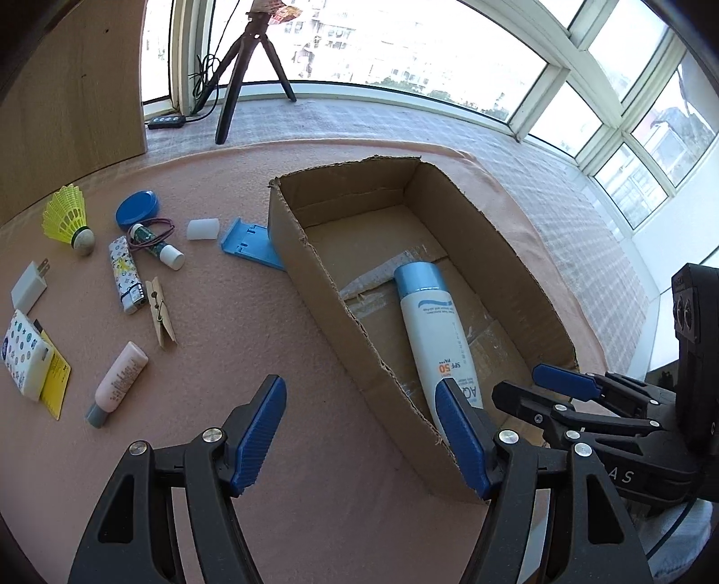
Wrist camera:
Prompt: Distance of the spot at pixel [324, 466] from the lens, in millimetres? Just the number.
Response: 162

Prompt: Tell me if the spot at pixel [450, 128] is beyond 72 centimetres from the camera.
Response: Nope

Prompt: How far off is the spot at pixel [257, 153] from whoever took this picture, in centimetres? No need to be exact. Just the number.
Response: 28

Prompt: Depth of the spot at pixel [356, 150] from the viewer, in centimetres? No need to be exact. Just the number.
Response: 34

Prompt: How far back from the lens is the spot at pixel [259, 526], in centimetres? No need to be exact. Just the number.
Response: 13

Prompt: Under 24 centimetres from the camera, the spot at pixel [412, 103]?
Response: Nope

